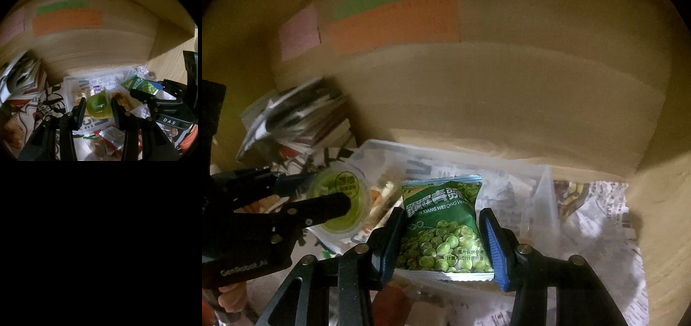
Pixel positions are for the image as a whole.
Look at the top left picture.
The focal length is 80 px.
The depth at the pea bag at (140, 84) is 13.9 centimeters.
Looking through the camera, the printed bag at (41, 106) is about 15.0 centimeters away.
From the lens, the small green jelly cup at (99, 106) is about 10.0 centimeters away.
The range from the camera to pixel (151, 24) is 21.9 centimeters.
A string stretched from the small green jelly cup at (99, 106) to the pea bag at (140, 84) would measure 9.6 centimeters.
